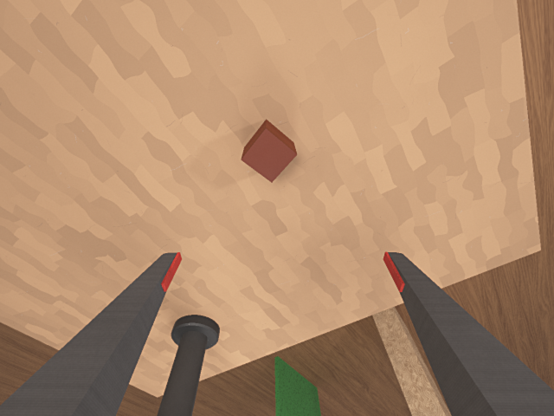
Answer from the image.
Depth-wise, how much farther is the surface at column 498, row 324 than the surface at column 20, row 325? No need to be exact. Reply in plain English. Depth difference is 56 inches.
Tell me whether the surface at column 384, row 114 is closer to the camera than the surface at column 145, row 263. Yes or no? yes
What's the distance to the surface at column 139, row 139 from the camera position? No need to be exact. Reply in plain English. 12 inches or so.
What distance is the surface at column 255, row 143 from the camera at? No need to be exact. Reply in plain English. Approximately 10 inches.
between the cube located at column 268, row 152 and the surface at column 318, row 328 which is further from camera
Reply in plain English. The surface at column 318, row 328 is further away.
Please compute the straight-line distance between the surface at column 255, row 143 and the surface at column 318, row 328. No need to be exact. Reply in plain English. Looks like 16 inches.
